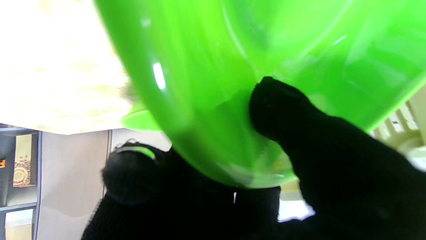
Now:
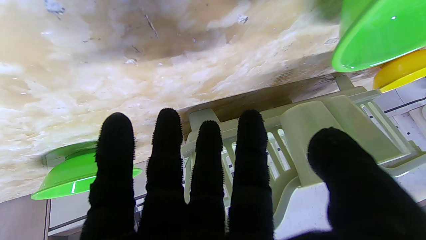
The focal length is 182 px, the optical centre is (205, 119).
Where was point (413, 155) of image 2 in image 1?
out of view
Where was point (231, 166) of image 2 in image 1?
hidden
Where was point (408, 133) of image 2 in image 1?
out of view
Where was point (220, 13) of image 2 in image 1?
out of view
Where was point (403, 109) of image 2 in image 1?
out of view
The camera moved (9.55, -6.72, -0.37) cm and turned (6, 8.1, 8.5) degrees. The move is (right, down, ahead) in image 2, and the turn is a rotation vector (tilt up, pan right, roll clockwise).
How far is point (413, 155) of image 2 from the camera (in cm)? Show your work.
Match in image 1: out of view, so can't triangulate
Depth by eye ≈ 29.5 cm
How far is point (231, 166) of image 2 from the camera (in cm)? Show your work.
Match in image 1: hidden, so can't triangulate
Depth by eye ≈ 27.4 cm
